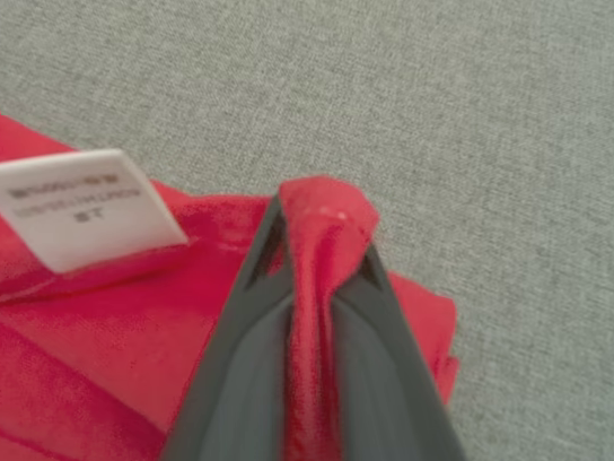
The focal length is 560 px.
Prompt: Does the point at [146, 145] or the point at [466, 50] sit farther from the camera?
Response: point at [466, 50]

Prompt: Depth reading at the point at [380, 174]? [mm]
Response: 159

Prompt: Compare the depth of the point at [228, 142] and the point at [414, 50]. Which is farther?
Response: point at [414, 50]

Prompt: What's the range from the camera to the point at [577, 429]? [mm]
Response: 139

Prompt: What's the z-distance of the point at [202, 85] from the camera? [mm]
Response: 162

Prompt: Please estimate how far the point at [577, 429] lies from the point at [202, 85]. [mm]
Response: 132

